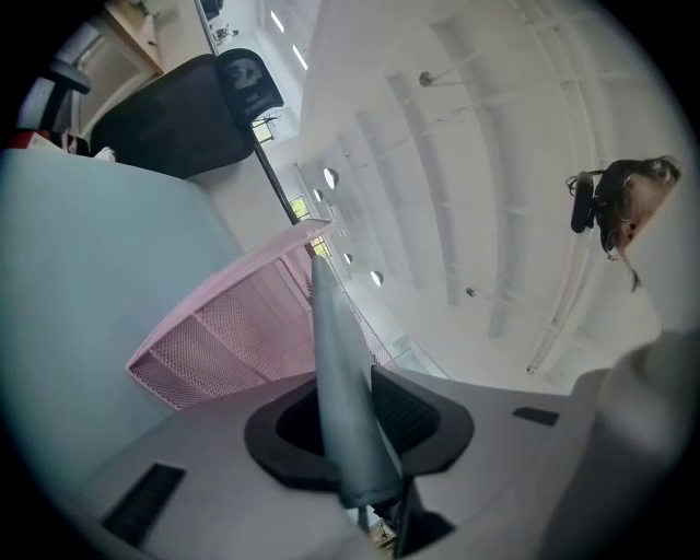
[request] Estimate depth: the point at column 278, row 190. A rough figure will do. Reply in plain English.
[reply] The estimated depth of the point at column 278, row 190 from the camera is 565 mm.
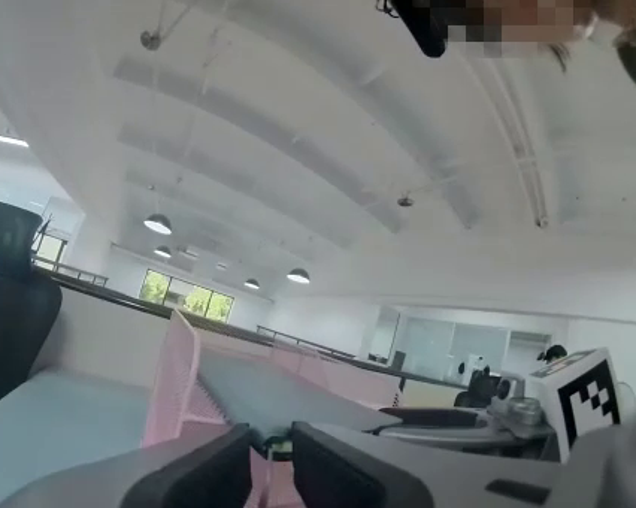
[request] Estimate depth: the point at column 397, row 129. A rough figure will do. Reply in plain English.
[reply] The estimated depth of the point at column 397, row 129 from the camera is 2646 mm.
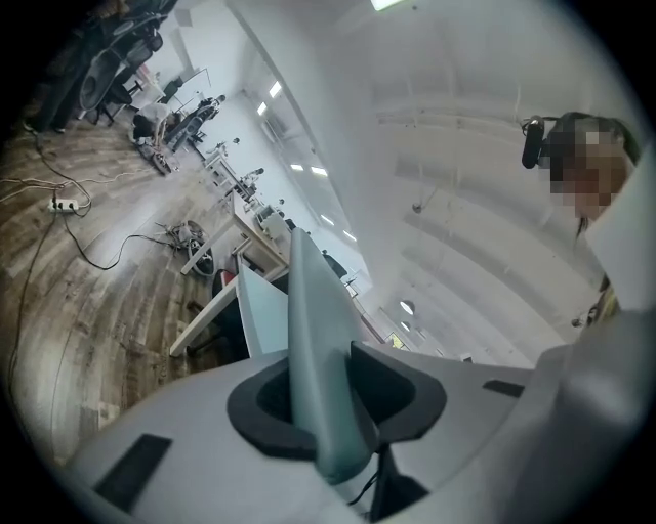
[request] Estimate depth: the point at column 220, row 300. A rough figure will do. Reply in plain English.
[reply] The estimated depth of the point at column 220, row 300 from the camera is 580 mm.
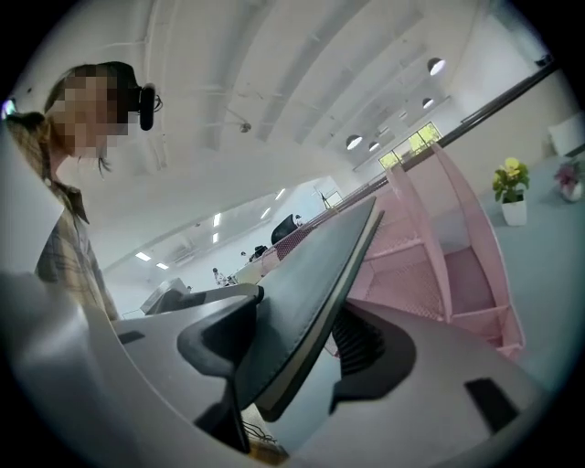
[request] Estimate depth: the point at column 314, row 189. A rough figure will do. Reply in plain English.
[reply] The estimated depth of the point at column 314, row 189 from the camera is 5165 mm.
